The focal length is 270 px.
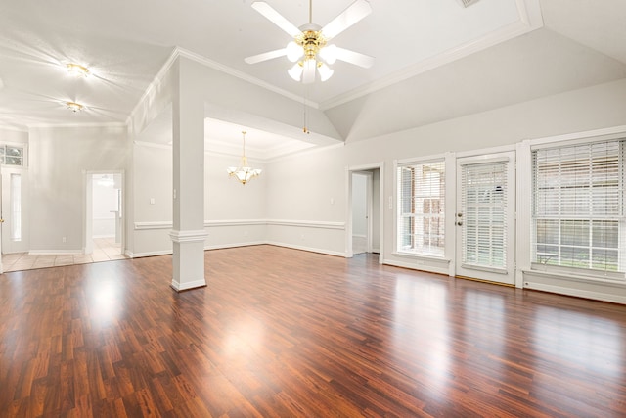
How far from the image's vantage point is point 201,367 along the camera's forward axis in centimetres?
194

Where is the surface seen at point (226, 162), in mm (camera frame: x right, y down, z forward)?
(-2580, -1399, 7914)

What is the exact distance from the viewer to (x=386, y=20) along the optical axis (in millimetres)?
2996

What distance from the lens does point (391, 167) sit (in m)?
5.44

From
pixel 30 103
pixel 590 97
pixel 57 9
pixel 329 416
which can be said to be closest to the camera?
pixel 329 416

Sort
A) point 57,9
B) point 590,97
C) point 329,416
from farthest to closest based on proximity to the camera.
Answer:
point 590,97 > point 57,9 > point 329,416

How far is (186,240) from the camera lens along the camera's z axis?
369 cm

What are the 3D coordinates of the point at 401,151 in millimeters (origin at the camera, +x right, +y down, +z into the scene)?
(1763, -1149, 5289)

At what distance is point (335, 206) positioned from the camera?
21.7 feet

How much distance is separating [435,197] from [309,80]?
132 inches

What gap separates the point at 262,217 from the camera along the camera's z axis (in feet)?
28.9

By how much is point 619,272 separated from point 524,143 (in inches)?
77.3

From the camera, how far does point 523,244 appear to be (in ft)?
12.9

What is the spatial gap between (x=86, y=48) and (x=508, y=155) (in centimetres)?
616

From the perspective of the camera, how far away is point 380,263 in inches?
221

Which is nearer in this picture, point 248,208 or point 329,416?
point 329,416

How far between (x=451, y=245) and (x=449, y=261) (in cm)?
29

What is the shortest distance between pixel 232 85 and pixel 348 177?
320 cm

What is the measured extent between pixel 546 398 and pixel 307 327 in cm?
179

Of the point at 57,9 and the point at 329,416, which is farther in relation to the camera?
the point at 57,9

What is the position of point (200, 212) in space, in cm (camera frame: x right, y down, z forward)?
(-164, 6, 386)

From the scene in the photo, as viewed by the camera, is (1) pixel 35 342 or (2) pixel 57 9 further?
(2) pixel 57 9

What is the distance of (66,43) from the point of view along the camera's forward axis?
3.42 meters
